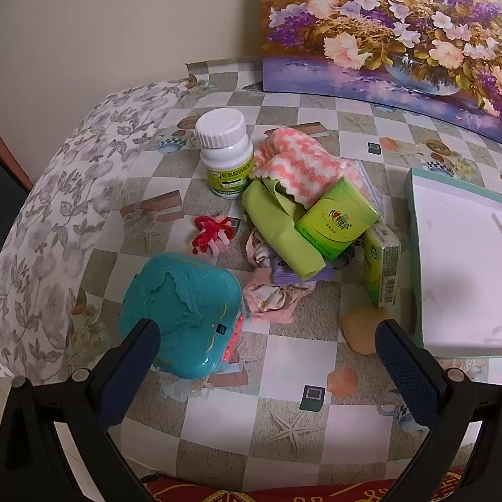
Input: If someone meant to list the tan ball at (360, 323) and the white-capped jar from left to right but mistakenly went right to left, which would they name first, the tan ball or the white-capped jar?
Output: the tan ball
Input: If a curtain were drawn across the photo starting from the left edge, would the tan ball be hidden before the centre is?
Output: no
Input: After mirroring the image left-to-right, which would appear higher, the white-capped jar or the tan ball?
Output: the white-capped jar
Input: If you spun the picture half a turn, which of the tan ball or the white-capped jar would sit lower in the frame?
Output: the white-capped jar
